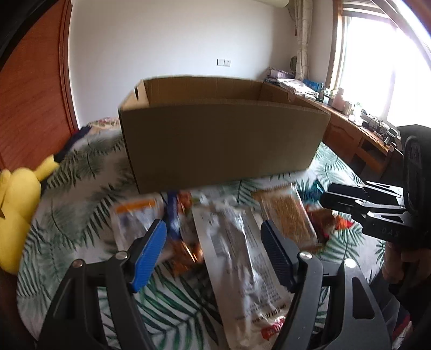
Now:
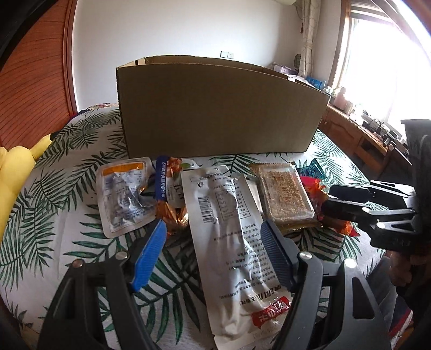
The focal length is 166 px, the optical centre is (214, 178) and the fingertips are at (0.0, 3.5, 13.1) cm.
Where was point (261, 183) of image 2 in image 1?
[265, 214]
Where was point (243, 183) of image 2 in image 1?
[250, 215]
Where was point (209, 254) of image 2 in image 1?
[223, 284]
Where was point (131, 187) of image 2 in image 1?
[146, 225]
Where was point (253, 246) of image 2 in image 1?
[261, 273]
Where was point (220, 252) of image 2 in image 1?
[232, 283]
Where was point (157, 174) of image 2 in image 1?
[169, 211]
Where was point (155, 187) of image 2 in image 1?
[168, 224]
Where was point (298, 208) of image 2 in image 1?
[301, 235]
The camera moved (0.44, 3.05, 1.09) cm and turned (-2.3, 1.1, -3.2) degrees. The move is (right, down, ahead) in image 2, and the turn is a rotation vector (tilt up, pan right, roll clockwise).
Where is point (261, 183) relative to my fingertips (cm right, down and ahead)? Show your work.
In image 1: (265, 214)
Lens distortion: small
Without the rotation = (265, 214) rotated by (2.3, -1.1, 3.2) degrees = (259, 210)
Parallax in y = 210 - 183 = 27 px
Pixels from centre = 210 - 178 = 32 px
Depth = (focal length · move down - pixels from centre · move ahead) / parallax = (166 · 3.05 - 32 · 1.09) / 27 = (506.3 - 34.88) / 27 = 471.42 / 27 = 17.5 cm
Right of the camera ≈ 5.1 cm
Down from the camera ≈ 0.5 cm
From the fingertips = (right, down, depth) - fingertips = (5.1, 0.5, 17.5) - (0.0, 3.5, 13.1) = (5.1, -3.0, 4.4) cm
Between the fingers? no
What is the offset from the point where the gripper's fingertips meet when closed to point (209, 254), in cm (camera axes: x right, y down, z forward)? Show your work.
In image 1: (223, 284)
Lens distortion: too large to triangulate
Depth ≈ 11.4 cm
Right of the camera ≈ -0.4 cm
Down from the camera ≈ 5.6 cm
From the fingertips = (right, down, depth) - fingertips = (-0.4, 5.6, 11.4) - (0.0, 3.5, 13.1) = (-0.4, 2.1, -1.7) cm
Between the fingers? maybe
